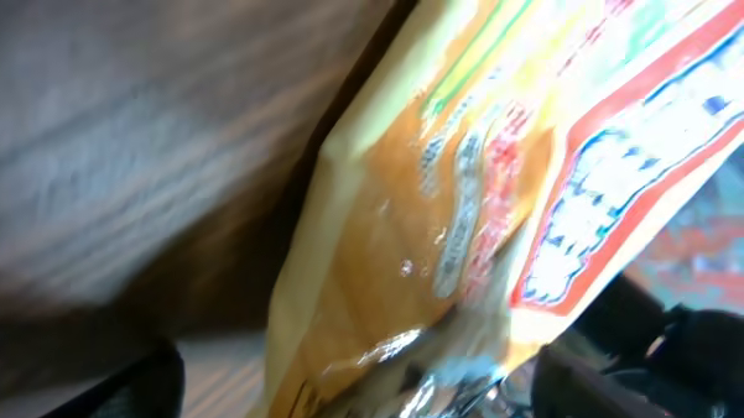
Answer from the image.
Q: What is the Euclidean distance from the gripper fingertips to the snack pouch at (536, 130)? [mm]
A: About 67 millimeters from the snack pouch at (536, 130).
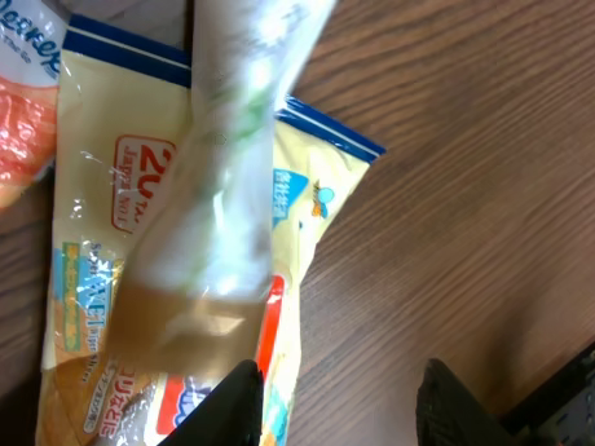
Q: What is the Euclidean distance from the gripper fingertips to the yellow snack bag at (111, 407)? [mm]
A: About 126 millimeters from the yellow snack bag at (111, 407).
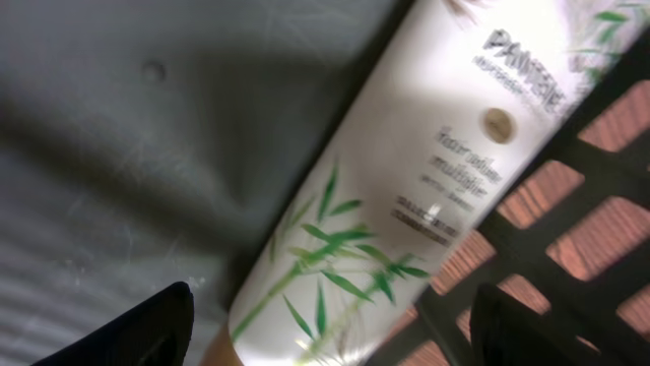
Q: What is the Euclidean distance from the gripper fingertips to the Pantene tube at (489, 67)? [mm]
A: About 78 millimeters from the Pantene tube at (489, 67).
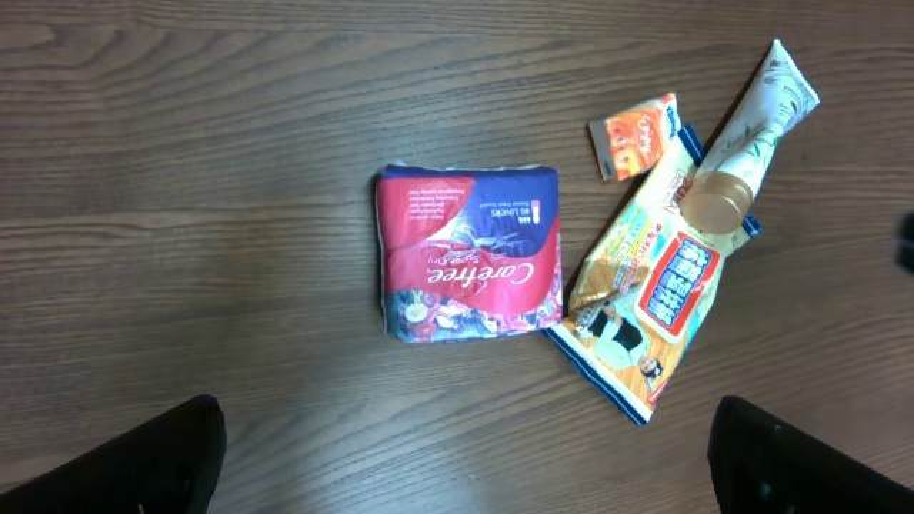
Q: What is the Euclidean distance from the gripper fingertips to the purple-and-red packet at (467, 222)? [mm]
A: About 231 millimeters from the purple-and-red packet at (467, 222).
